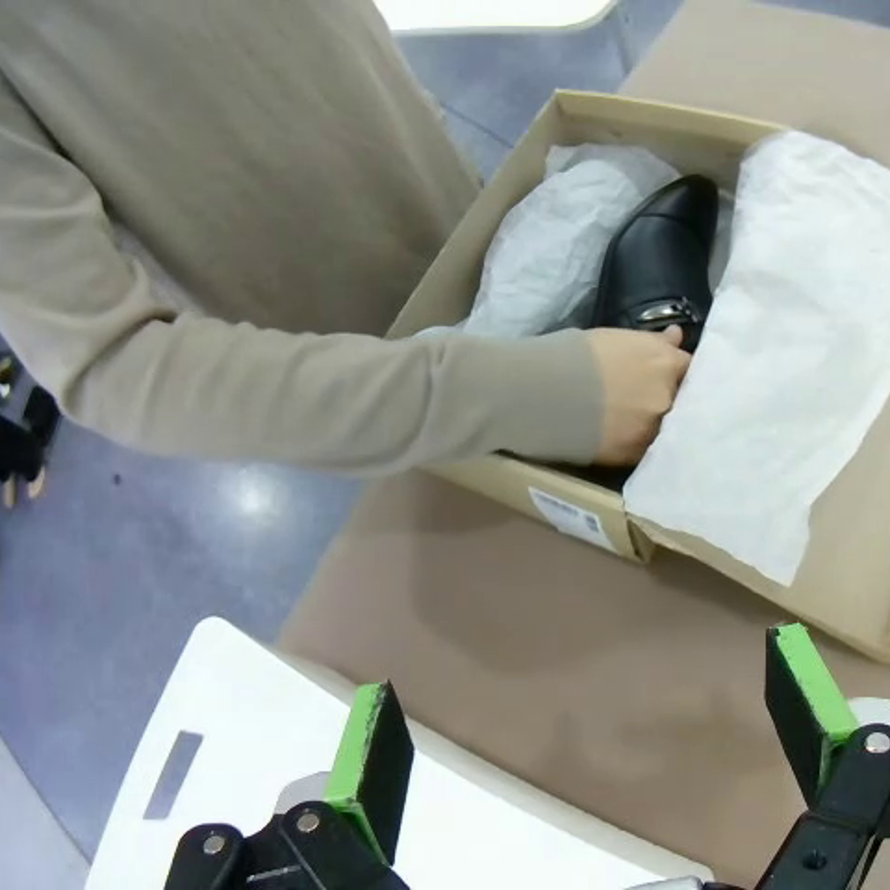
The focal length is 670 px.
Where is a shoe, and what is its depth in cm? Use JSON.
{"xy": [653, 282], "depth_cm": 45.2}
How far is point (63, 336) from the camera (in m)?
0.326
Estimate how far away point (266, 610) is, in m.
1.617
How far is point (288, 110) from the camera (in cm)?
42.2
